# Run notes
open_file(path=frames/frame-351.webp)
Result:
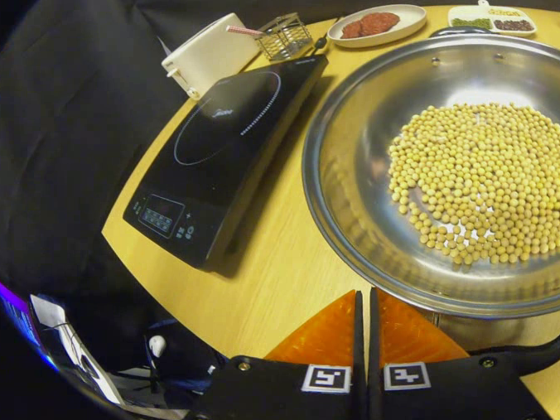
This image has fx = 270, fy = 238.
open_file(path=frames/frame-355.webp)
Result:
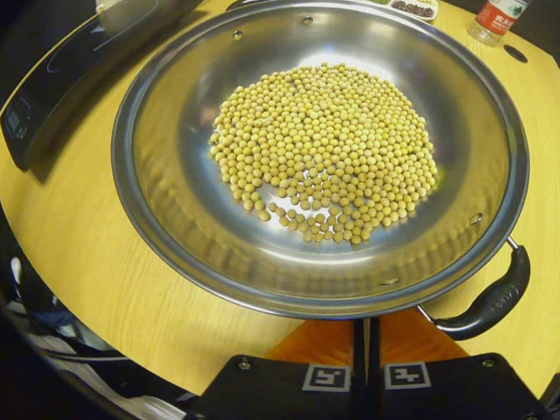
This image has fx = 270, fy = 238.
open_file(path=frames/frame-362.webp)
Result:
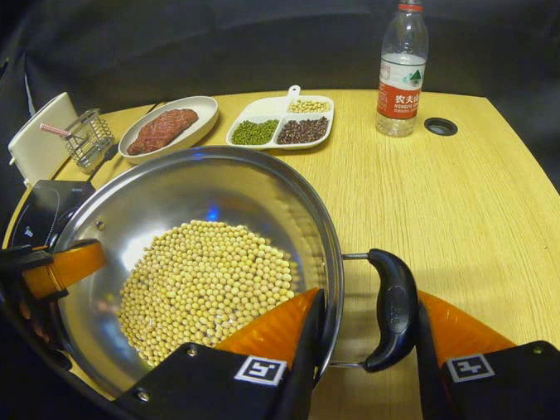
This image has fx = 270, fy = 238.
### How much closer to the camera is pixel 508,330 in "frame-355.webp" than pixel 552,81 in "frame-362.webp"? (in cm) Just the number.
12.7

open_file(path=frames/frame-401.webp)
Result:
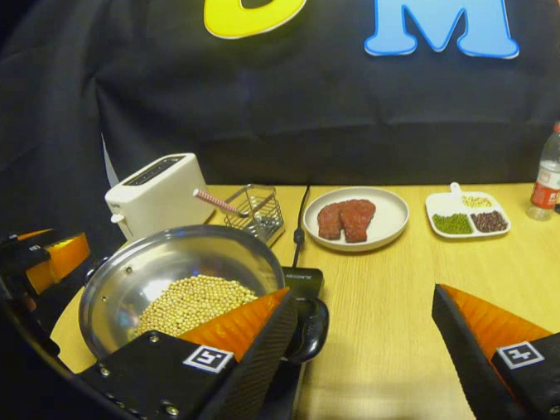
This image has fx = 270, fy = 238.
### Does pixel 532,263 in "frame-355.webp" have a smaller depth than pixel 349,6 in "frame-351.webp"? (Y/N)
Y.

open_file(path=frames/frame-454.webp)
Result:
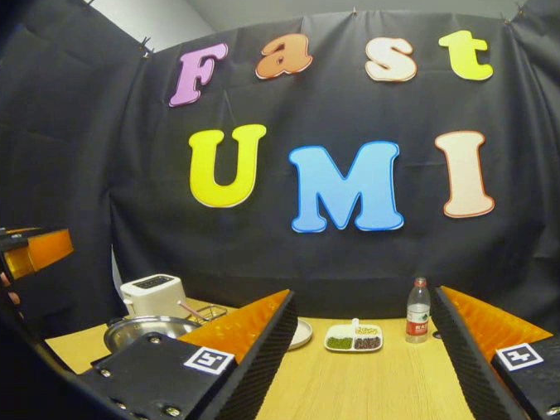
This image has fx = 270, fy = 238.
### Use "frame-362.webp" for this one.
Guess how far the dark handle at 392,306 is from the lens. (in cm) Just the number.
10.4

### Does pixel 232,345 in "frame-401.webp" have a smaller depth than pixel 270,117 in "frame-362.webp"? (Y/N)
Y.

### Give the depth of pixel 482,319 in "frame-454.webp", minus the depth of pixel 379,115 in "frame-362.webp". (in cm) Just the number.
-24.9

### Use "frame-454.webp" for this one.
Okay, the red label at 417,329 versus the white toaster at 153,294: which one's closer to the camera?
red label

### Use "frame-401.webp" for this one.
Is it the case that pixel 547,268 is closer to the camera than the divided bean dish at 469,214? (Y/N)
Y.

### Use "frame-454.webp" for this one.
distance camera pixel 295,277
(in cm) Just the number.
84.6

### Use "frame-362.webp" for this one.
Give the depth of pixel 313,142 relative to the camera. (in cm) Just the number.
33.9

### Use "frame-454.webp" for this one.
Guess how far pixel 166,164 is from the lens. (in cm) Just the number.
101.0

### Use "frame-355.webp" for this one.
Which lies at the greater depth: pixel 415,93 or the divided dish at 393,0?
divided dish at 393,0

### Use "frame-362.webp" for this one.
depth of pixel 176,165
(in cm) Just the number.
23.1

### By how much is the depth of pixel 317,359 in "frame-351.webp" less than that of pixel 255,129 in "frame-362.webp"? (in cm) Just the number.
31.3

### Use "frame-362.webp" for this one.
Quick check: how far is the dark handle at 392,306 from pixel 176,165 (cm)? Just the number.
21.3

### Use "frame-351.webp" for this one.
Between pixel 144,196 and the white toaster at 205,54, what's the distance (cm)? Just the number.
37.2

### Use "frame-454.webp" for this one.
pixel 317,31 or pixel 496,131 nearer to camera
pixel 496,131

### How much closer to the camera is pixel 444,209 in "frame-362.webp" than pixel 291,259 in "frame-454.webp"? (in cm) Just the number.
60.5

